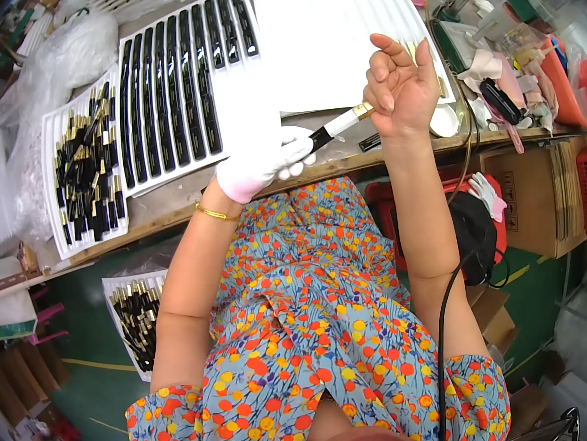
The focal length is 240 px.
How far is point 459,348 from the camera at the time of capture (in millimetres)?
189

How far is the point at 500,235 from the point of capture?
51.8 cm

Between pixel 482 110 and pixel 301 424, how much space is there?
0.552 m

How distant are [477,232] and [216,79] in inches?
27.25

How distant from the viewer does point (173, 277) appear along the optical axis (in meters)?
0.287

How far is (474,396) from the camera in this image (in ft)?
0.404

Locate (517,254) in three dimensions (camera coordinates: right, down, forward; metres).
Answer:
(1.303, 0.180, 0.932)

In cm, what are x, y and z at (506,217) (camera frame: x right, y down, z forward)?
(70.3, -1.9, 56.0)

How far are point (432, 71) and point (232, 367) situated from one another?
1.108ft

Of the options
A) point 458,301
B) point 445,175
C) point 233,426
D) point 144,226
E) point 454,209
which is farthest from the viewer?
point 445,175

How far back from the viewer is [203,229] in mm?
280

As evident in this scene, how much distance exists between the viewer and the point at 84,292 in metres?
1.320

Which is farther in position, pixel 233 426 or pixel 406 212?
pixel 406 212

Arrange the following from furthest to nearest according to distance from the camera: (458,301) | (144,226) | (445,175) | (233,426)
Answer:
(445,175) → (144,226) → (458,301) → (233,426)

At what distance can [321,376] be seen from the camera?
0.177 meters

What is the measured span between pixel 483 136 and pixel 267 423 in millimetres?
539

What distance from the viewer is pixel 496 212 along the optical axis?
0.514m

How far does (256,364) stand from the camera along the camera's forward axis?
0.191m

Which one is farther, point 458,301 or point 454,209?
point 454,209

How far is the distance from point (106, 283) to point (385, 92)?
90.5 cm

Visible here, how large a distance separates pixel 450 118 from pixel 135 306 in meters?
0.913

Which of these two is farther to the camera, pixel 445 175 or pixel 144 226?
pixel 445 175

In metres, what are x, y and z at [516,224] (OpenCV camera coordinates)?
(0.717, 0.003, 0.525)
